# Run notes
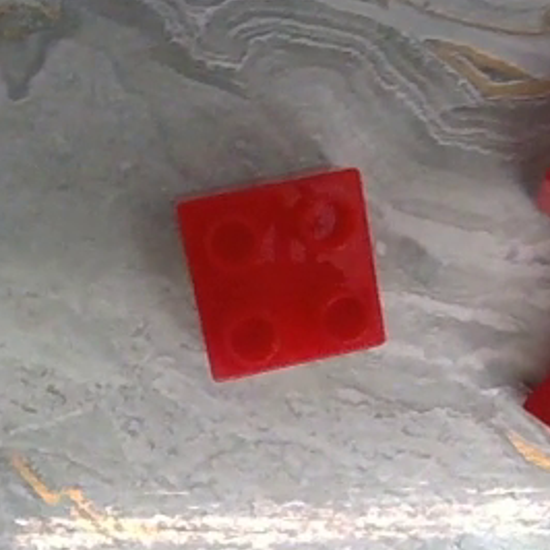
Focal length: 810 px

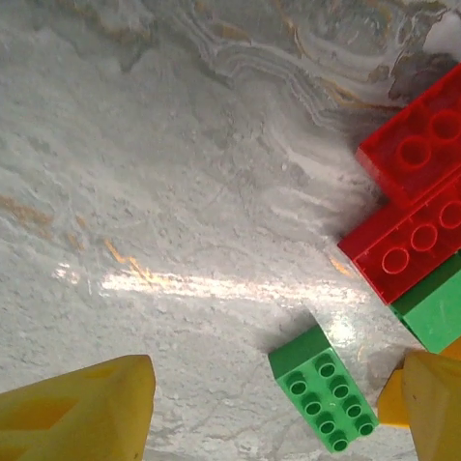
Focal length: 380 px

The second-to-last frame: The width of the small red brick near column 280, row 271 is 32mm.
